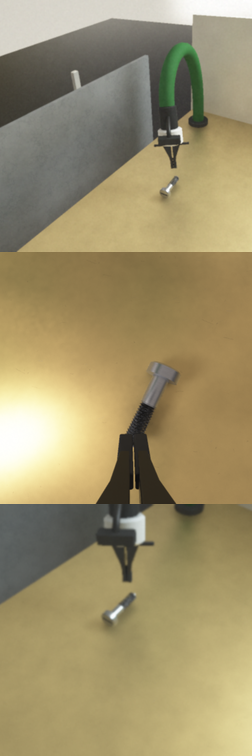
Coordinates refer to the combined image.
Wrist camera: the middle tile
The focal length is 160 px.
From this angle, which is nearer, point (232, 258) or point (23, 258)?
point (232, 258)

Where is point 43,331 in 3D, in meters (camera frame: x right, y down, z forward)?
(-0.114, -0.065, 0.227)

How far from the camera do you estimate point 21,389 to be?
22.2 centimetres

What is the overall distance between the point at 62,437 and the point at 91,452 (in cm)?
4.2

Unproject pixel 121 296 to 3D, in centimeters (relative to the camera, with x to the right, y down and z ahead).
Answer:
(-0.6, -11.1, 21.7)

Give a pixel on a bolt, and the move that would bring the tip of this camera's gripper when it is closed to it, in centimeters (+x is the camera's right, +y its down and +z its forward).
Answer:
(153,395), offset (2.4, -2.7, 5.3)

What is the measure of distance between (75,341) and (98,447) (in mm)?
142

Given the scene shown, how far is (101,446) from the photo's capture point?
0.200 meters

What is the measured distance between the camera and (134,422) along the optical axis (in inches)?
6.91

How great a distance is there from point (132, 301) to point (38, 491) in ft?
0.899

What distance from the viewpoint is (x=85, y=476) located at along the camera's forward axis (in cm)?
19.9

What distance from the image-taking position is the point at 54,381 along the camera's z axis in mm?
217

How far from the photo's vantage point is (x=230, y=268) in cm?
20.2

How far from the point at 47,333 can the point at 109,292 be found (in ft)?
0.337

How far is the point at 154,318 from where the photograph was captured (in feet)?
0.683

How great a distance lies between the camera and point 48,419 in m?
0.213

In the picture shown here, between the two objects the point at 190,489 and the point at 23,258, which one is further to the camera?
the point at 23,258
